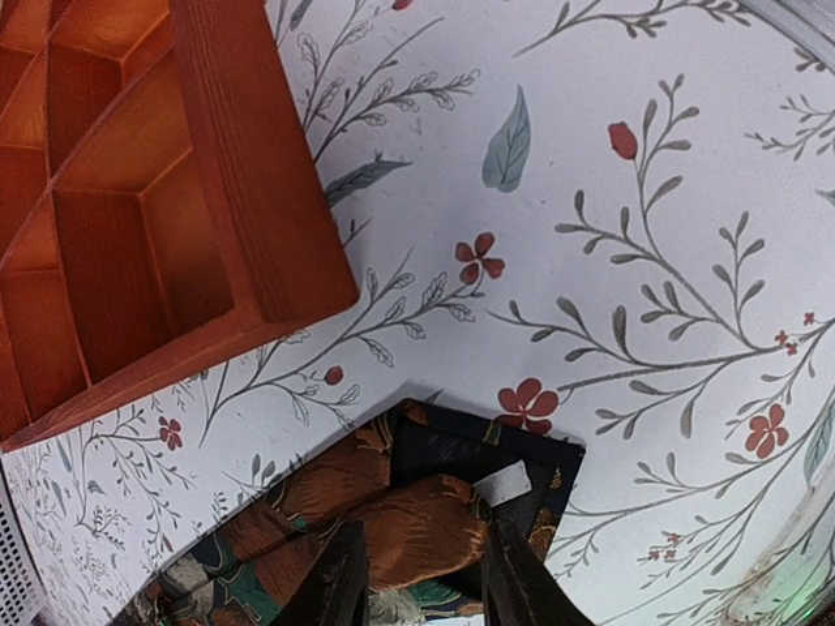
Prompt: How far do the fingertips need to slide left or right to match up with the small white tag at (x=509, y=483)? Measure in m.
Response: right by 0.025 m

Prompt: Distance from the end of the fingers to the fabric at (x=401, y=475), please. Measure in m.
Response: about 0.043 m

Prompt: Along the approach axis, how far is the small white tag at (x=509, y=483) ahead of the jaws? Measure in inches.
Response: about 1.1 in

